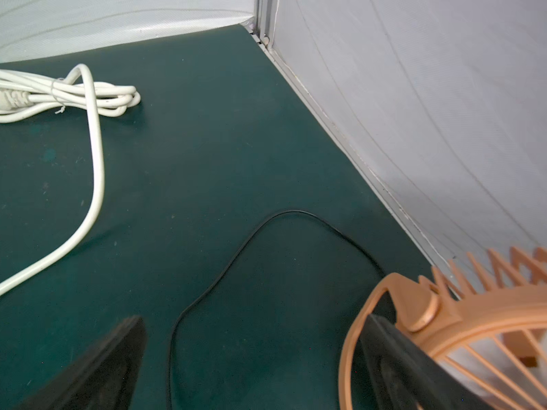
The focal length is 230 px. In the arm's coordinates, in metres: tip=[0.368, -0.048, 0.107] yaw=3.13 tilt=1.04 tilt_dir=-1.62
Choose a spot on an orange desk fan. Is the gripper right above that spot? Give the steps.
Orange desk fan: pixel (446, 319)
Where the gripper would land: (238, 345)
Error right in the picture ≈ 0.093 m
Error up in the picture ≈ 0.007 m
Picture right, in the arm's axes = (cos(yaw), sin(yaw)) = (cos(3.13), sin(3.13)) = (-1.000, 0.012)
Picture up, in the arm's axes = (-sin(yaw), cos(yaw)) = (-0.012, -1.000)
Move = error right × picture right + error up × picture up = 0.093 × (-1.000, 0.012) + 0.007 × (-0.012, -1.000) = (-0.093, -0.006) m
Goal = tip + move = (0.368, -0.048) + (-0.093, -0.006) = (0.275, -0.054) m
Distance to move = √((-0.093)² + (-0.006)²) = 0.093 m
Lined up (within 0.02 m)? 0.093 ≥ 0.02, so no
